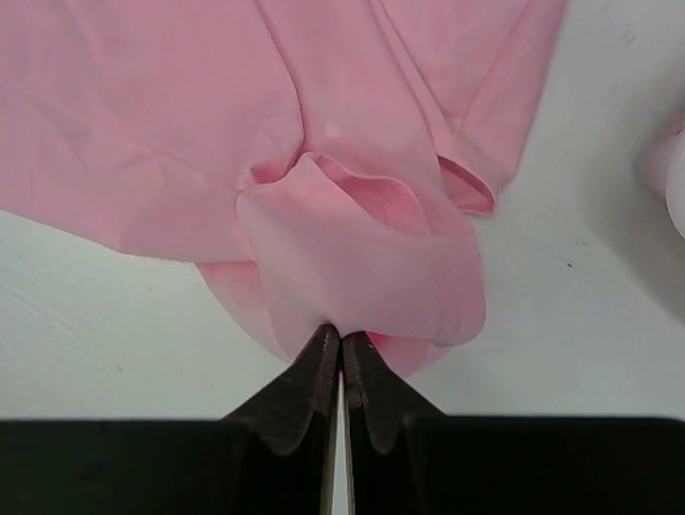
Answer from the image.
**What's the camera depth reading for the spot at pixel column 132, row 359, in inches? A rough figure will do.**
14 in

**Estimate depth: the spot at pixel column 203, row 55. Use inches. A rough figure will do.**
12 in

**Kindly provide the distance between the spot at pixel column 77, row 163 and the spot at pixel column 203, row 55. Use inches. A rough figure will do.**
4 in

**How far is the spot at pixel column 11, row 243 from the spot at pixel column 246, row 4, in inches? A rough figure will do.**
8 in

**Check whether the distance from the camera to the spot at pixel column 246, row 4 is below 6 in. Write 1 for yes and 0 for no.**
0

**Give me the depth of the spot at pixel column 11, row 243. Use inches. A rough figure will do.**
13 in

